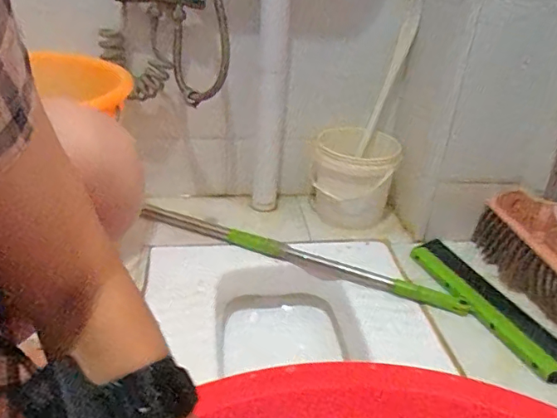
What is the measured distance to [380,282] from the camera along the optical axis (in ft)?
2.60

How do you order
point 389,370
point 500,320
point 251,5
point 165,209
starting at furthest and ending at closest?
point 165,209
point 251,5
point 500,320
point 389,370

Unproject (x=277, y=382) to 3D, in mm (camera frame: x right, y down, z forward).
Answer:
(-1, 147, 418)

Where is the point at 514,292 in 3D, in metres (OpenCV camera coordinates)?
(0.386, 0.137, 0.807)

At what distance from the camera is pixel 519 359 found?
0.68m

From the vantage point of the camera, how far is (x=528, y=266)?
804mm

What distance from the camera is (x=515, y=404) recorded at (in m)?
0.41

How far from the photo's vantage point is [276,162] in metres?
1.00

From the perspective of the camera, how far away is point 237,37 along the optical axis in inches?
33.92

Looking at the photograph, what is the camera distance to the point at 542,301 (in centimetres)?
77.7

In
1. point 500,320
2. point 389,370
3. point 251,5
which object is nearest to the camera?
point 389,370

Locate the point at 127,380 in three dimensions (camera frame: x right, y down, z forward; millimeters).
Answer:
(-84, 95, 273)

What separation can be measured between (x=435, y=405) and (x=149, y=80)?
0.65 metres

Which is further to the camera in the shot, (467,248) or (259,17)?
(467,248)

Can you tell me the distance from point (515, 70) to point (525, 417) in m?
0.58

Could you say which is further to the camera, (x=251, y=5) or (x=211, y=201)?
(x=211, y=201)

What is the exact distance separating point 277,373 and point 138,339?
0.526ft

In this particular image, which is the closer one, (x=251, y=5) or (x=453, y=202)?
(x=251, y=5)

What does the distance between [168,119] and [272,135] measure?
0.20 m

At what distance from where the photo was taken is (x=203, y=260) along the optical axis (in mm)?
830

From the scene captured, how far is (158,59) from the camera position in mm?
813

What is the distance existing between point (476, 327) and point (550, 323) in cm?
11.9

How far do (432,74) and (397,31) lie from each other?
10.1cm
